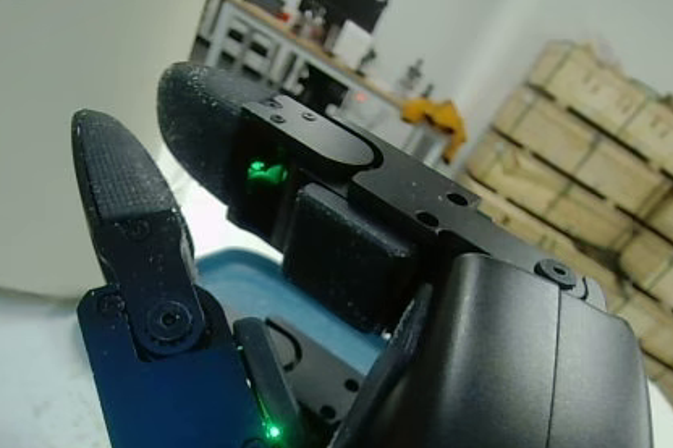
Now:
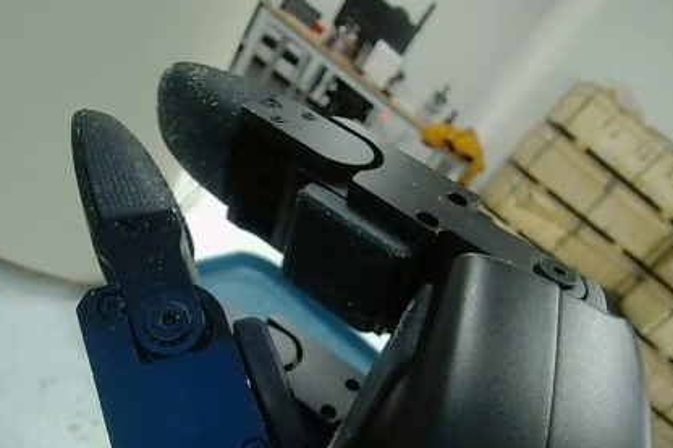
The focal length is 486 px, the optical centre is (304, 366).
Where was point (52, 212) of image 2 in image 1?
[25, 227]
